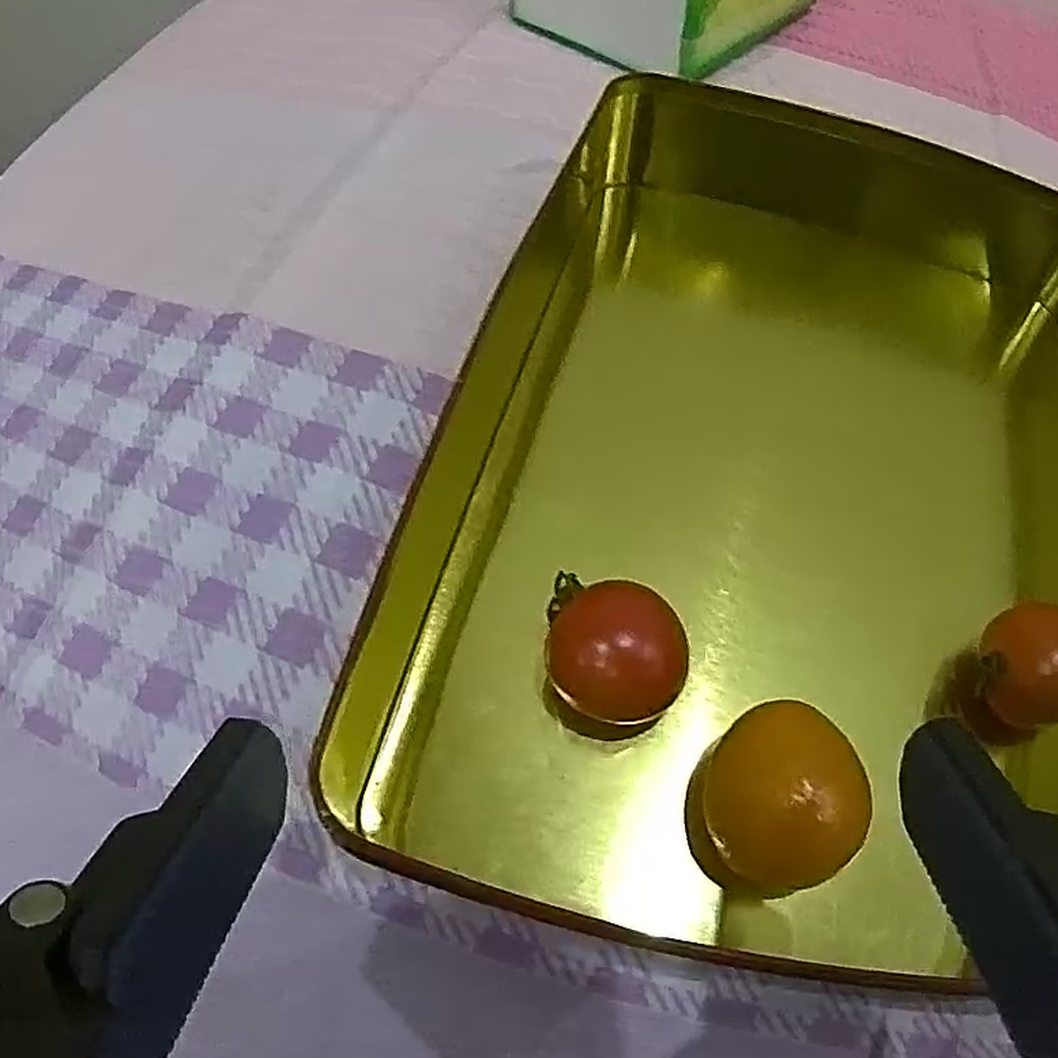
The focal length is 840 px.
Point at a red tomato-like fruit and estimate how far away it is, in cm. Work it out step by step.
Location: (617, 650)
Endpoints: (610, 725), (623, 578)
Span in the image = sqrt((623 - 610)**2 + (725 - 578)**2) = 148 px
Actual span ~ 3.2 cm
Depth = focal length * actual span / span in the image = 840 * 3.2 / 148 = 18.2 cm
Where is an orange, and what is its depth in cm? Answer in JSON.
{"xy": [784, 804], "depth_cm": 15.3}
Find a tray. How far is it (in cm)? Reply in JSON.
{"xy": [821, 379], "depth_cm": 24.6}
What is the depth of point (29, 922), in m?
0.06
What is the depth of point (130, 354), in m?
0.24
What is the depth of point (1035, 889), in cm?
7.1
